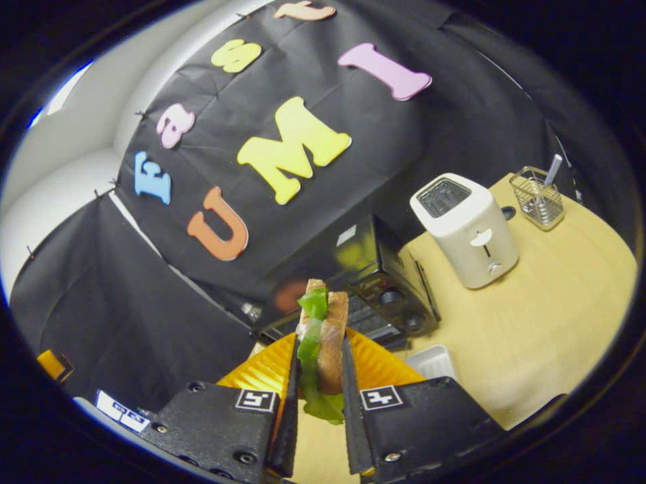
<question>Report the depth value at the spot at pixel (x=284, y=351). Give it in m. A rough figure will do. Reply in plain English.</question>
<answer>Approximately 0.11 metres.</answer>
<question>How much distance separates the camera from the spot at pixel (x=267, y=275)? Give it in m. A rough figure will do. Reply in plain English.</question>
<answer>0.90 metres.</answer>
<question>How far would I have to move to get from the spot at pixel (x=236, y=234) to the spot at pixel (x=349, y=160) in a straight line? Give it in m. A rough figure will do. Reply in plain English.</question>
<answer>Somewhere around 0.55 metres.</answer>
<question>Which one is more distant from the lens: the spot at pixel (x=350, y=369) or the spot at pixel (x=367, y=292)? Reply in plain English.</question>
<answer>The spot at pixel (x=367, y=292) lies farther out.</answer>
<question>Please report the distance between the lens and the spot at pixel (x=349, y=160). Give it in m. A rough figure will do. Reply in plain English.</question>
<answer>0.63 metres or so.</answer>
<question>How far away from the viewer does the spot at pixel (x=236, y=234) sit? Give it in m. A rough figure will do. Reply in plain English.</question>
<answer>Somewhere near 0.85 metres.</answer>
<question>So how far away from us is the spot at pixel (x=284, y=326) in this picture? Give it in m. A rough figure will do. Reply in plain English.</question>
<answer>0.37 metres from the camera.</answer>
